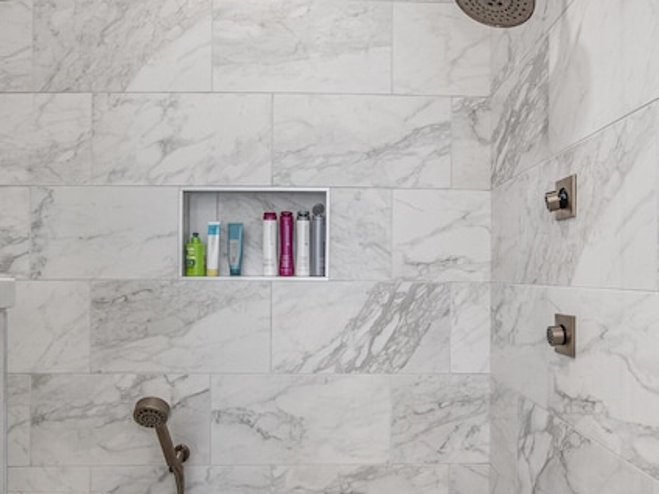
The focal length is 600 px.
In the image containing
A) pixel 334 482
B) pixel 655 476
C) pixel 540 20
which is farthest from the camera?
pixel 334 482

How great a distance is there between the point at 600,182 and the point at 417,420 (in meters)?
0.97

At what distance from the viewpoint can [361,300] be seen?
177 cm

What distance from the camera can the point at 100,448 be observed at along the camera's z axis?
1.77 meters

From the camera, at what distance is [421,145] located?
1780 mm

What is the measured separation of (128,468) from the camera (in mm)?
1761

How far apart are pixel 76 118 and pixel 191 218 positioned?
0.44 metres

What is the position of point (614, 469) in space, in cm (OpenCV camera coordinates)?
(48, 37, 97)

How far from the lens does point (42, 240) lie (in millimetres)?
1798

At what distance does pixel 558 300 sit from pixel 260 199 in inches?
38.0

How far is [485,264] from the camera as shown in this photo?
1.77 metres

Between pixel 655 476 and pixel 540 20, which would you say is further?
pixel 540 20

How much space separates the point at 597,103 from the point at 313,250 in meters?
0.95

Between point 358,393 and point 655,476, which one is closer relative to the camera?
point 655,476

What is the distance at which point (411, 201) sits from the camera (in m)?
1.78

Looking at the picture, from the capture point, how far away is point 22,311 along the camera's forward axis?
1.79 meters

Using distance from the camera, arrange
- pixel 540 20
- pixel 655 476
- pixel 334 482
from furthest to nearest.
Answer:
1. pixel 334 482
2. pixel 540 20
3. pixel 655 476

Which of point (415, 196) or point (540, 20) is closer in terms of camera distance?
point (540, 20)

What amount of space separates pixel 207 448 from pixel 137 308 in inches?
18.1

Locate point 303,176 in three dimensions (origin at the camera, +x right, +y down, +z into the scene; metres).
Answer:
(-0.07, -0.21, 1.78)

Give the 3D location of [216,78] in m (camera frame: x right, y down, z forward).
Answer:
(-0.33, -0.50, 1.79)

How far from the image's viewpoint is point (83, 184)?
1.80 meters

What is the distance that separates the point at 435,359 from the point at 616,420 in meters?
0.81
